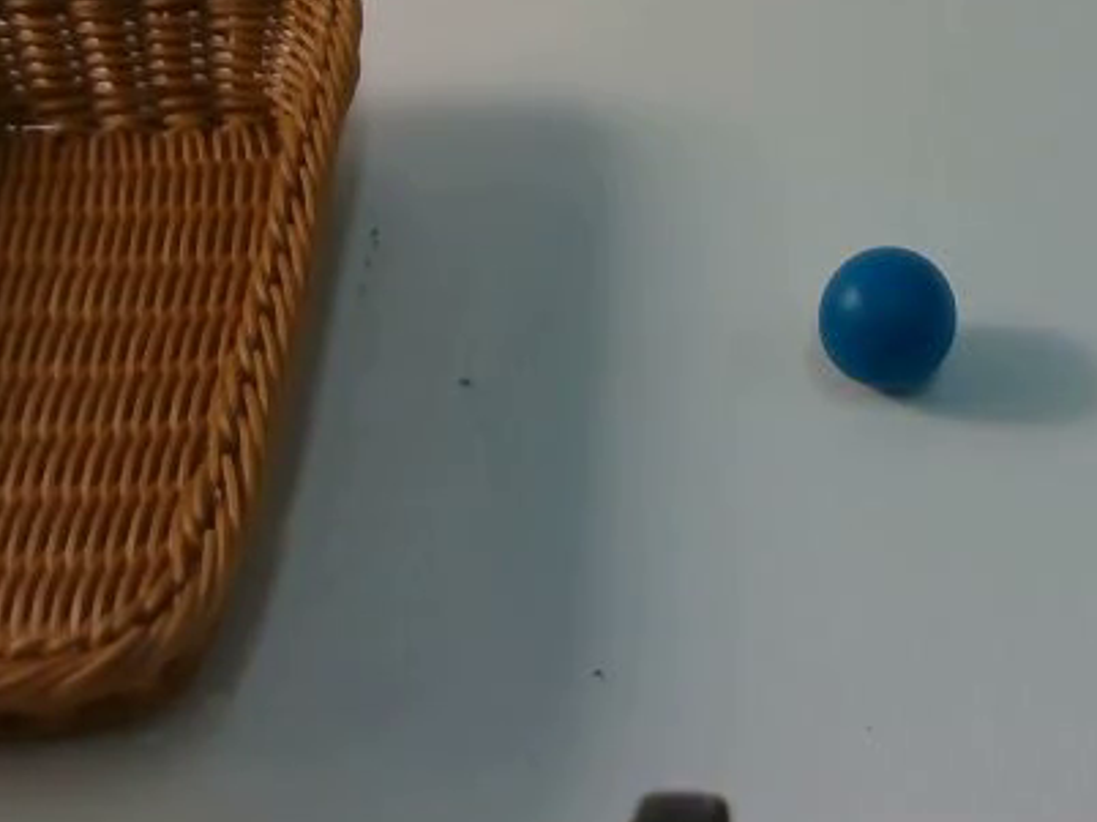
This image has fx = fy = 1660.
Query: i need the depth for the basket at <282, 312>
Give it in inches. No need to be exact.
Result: 19 in
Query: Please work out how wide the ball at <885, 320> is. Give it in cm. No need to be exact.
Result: 4 cm
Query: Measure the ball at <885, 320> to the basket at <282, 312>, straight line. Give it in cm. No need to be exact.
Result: 17 cm
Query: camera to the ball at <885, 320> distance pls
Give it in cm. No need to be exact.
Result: 49 cm
